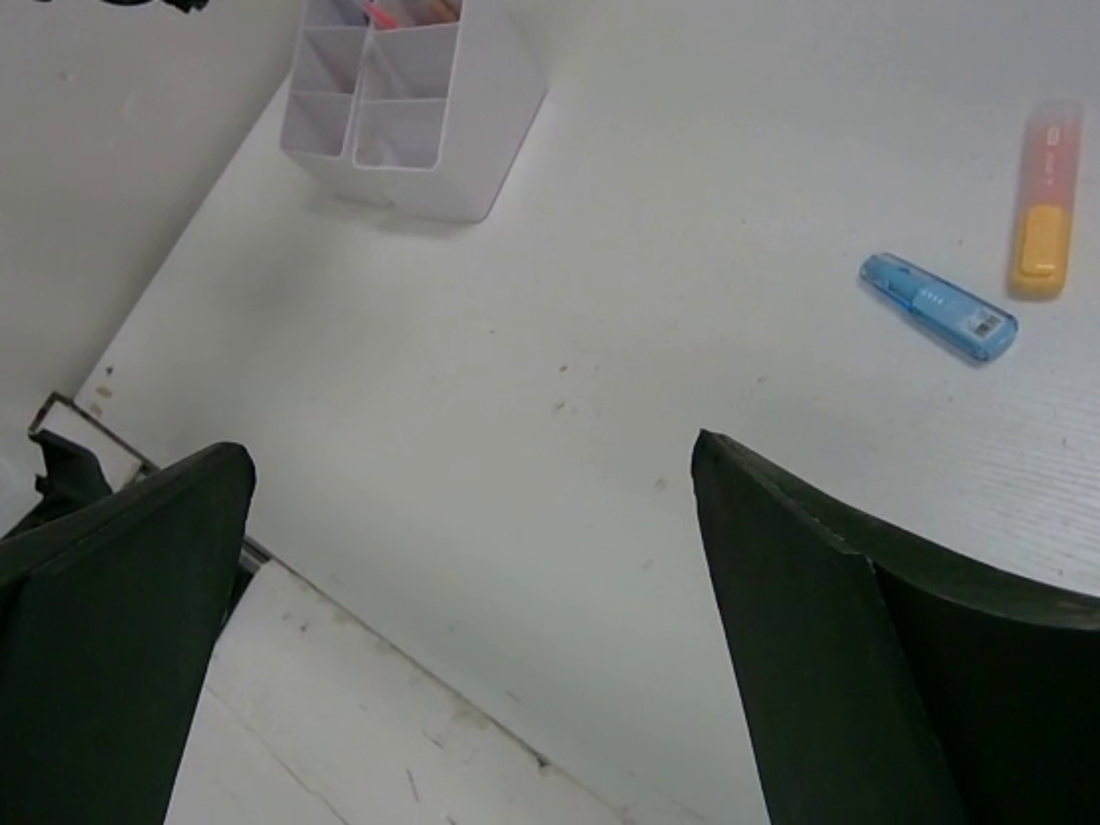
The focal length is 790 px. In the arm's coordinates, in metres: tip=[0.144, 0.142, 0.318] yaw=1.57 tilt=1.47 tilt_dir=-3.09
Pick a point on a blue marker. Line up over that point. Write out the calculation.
Blue marker: at (961, 317)
Going straight down, the gripper lands at: (800, 696)
Error right in the picture ≈ 0.119 m
Error up in the picture ≈ 0.165 m
Picture right, in the arm's axes = (cos(yaw), sin(yaw)) = (cos(1.57), sin(1.57)) = (0.001, 1.000)
Picture up, in the arm's axes = (-sin(yaw), cos(yaw)) = (-1.000, 0.001)
Move = error right * picture right + error up * picture up = 0.119 * (0.001, 1.000) + 0.165 * (-1.000, 0.001) = (-0.165, 0.119) m
Goal = tip + move = (0.144, 0.142) + (-0.165, 0.119) = (-0.021, 0.261) m
Length of the move = sqrt((-0.165)^2 + 0.119^2) = 0.203 m
Lined up before moving (within 0.02 m)? 0.203 >= 0.02, so no
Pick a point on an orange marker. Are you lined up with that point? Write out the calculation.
Orange marker: at (1049, 162)
Going straight down, the gripper lands at: (800, 696)
Error right in the picture ≈ 0.184 m
Error up in the picture ≈ 0.242 m
Picture right, in the arm's axes = (cos(yaw), sin(yaw)) = (cos(1.57), sin(1.57)) = (0.001, 1.000)
Picture up, in the arm's axes = (-sin(yaw), cos(yaw)) = (-1.000, 0.001)
Move = error right * picture right + error up * picture up = 0.184 * (0.001, 1.000) + 0.242 * (-1.000, 0.001) = (-0.242, 0.184) m
Goal = tip + move = (0.144, 0.142) + (-0.242, 0.184) = (-0.098, 0.326) m
Length of the move = sqrt((-0.242)^2 + 0.184^2) = 0.304 m
Lined up (within 0.02 m)? 0.304 >= 0.02, so no
